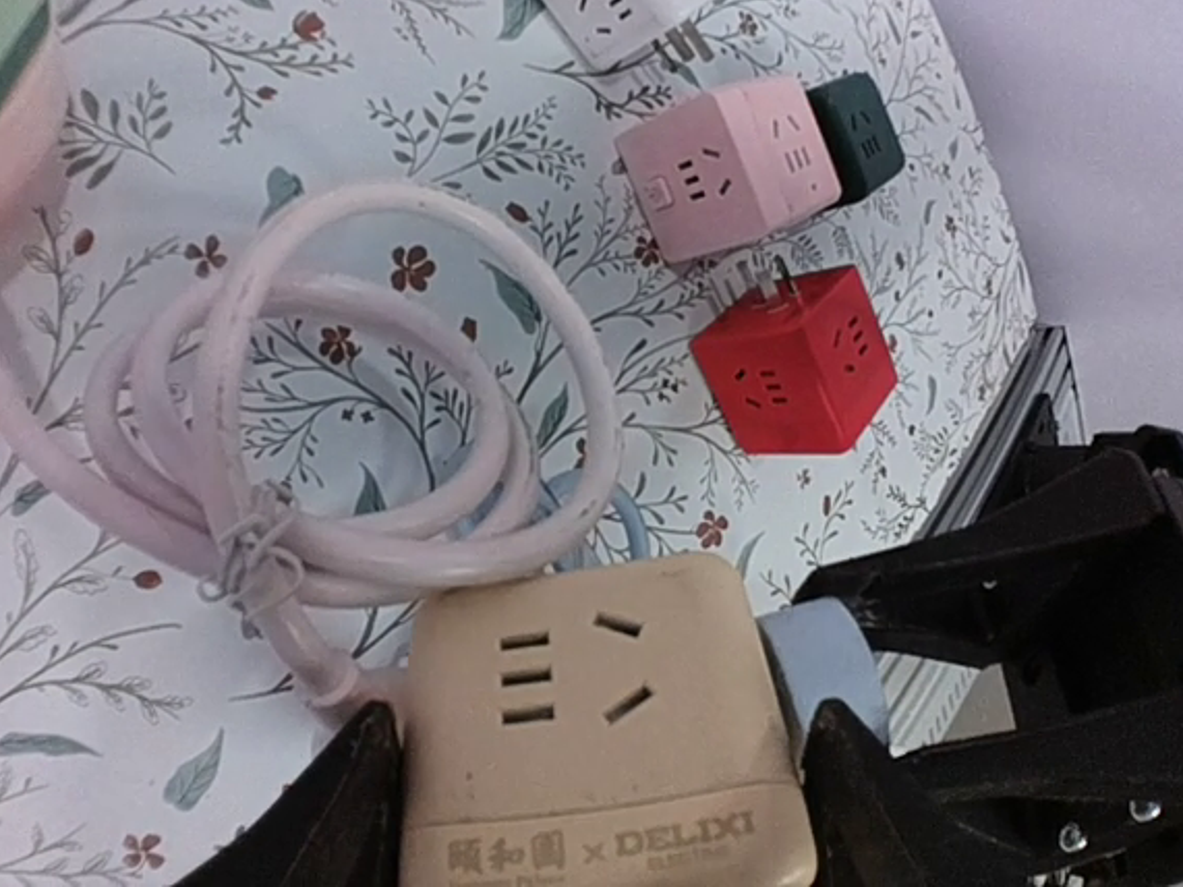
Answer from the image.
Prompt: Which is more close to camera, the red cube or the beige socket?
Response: the beige socket

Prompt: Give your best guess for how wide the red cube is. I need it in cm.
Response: about 7.8 cm

